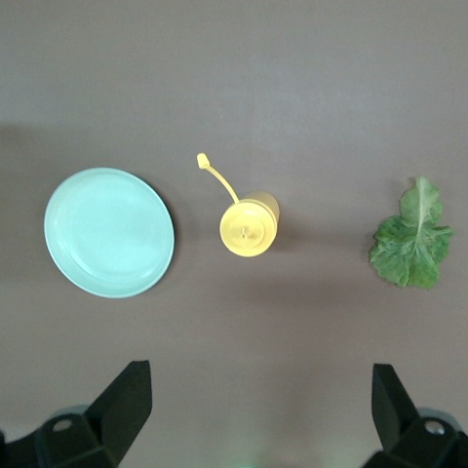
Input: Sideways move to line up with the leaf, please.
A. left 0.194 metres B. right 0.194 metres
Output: B.
